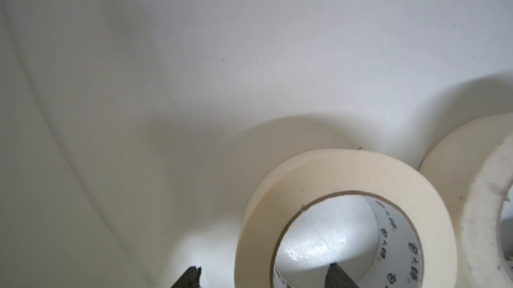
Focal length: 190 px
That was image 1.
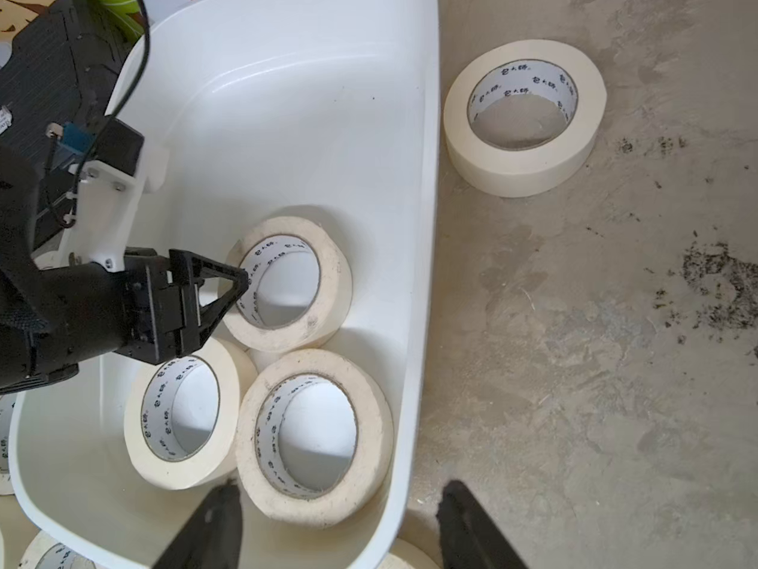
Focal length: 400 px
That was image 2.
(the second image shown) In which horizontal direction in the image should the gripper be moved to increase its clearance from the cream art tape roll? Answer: right
